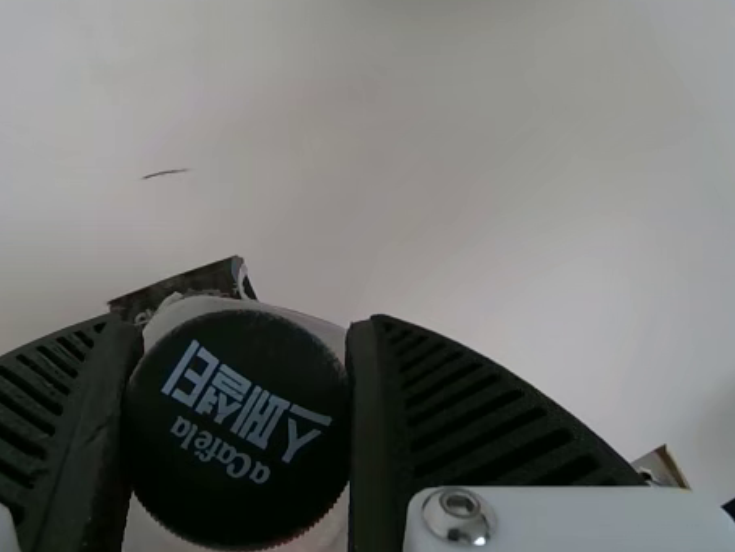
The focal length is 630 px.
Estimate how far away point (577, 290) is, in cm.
35.5
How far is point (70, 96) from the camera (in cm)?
34.7
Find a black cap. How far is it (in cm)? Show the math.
Location: (235, 408)
Opposite edges: (236, 309), (236, 549)
Size in the image = 549 − 309 = 240 px
Real size ≈ 3.9 cm
Depth = focal length × real size ÷ size in the image = 630 × 3.9 ÷ 240 = 10.2 cm
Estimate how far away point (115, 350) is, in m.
0.113
